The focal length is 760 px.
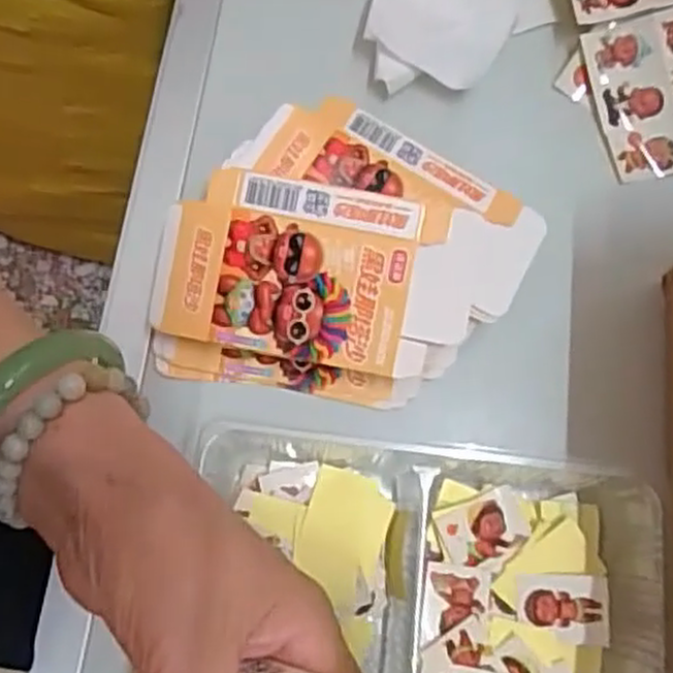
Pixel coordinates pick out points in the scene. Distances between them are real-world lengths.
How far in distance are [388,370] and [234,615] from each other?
0.515 ft

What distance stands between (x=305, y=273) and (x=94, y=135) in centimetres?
55.4

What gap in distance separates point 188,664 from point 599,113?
0.359 meters

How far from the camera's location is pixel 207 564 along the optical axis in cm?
23.8

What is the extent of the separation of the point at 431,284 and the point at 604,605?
6.46 inches

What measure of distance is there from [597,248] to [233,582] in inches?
11.50

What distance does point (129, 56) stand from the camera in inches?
27.12

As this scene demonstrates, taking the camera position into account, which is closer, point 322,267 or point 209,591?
point 209,591

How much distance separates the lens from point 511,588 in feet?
1.190

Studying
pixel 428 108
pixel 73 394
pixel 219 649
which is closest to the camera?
pixel 219 649

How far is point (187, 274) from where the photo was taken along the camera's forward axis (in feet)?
1.181

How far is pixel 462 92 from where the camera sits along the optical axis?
425mm

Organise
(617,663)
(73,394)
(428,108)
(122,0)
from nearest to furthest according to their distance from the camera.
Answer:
1. (73,394)
2. (617,663)
3. (428,108)
4. (122,0)

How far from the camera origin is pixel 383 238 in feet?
1.173

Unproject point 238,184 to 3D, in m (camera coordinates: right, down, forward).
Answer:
(-0.047, -0.073, 0.359)

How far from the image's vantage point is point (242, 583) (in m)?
0.237

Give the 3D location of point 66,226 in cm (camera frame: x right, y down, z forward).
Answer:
(-35.0, -14.3, 97.0)

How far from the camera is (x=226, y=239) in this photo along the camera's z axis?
14.09 inches

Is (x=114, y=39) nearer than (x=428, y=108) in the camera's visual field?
No

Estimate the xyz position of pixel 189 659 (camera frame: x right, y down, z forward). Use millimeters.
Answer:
(-42, 92, 227)

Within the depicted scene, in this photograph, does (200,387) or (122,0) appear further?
(122,0)

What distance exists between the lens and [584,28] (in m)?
0.429

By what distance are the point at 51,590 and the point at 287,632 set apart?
0.166 metres
